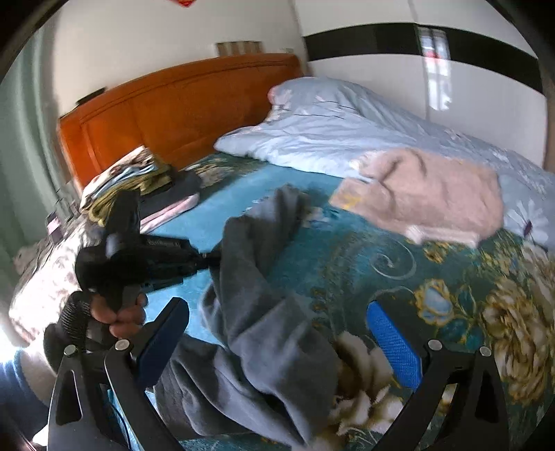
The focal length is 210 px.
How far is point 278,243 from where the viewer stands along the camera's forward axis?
0.398 m

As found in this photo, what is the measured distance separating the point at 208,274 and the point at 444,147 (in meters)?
0.956

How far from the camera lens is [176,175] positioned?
61.1 cm

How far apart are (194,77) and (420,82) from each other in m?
1.524

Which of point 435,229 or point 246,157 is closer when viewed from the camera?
point 435,229

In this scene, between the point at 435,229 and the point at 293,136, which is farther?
the point at 293,136

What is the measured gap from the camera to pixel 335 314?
27.5 centimetres

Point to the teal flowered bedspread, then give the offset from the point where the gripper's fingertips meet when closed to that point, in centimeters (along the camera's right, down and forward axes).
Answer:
[364,243], offset (16.3, -2.7, 24.4)

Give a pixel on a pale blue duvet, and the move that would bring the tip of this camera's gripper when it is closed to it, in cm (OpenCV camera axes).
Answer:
(330, 128), offset (22.3, -49.7, 66.2)

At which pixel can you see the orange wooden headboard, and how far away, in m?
(187,108), 0.934 m

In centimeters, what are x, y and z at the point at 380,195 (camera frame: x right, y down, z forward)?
(23.8, -9.8, 44.1)

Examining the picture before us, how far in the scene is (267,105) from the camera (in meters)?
1.255

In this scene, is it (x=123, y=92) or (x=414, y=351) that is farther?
(x=123, y=92)

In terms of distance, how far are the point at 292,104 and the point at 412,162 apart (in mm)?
846

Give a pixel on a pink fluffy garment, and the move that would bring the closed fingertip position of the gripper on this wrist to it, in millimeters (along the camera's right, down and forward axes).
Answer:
(427,198), offset (350, -130, 271)

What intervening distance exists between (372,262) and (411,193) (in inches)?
9.51

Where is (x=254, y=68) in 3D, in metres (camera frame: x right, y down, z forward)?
(-0.152, -1.145, 1.093)

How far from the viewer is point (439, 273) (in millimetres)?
275

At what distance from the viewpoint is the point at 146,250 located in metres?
0.161

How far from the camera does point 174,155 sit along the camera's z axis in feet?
3.269

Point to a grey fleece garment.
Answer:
[264,305]

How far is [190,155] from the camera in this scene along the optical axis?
41.75 inches
